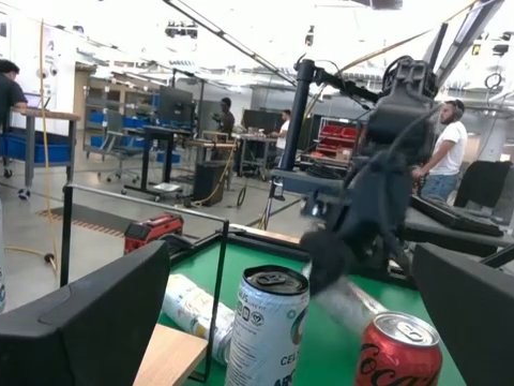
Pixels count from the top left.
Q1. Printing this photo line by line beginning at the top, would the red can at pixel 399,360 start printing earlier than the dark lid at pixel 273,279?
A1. no

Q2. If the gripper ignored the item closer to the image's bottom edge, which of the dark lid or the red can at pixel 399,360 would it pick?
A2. the dark lid

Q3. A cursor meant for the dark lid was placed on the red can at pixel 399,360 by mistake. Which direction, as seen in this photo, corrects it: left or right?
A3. left

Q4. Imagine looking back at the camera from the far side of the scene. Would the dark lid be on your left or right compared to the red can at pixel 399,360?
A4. right

